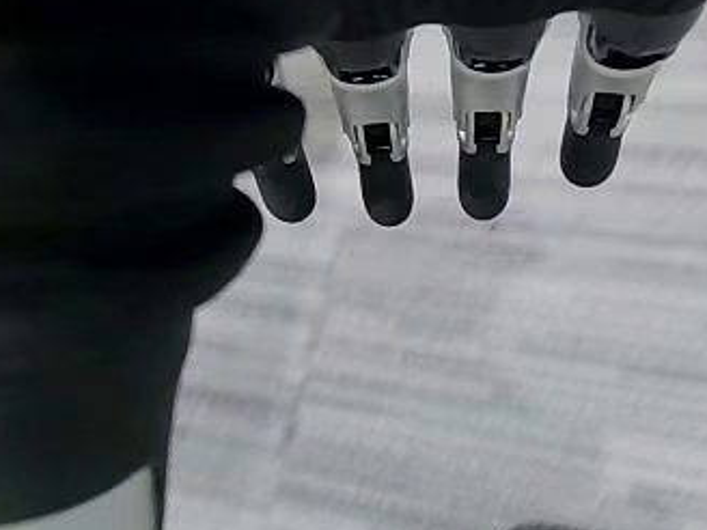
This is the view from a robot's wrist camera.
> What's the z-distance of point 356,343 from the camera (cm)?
68.7 centimetres.
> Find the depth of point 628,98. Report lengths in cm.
13.8 centimetres.
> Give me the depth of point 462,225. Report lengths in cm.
68.3 centimetres.
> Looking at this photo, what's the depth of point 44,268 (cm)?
5.5 centimetres.
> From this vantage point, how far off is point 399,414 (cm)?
65.3 centimetres.
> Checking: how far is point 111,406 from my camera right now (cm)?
6.4 centimetres.
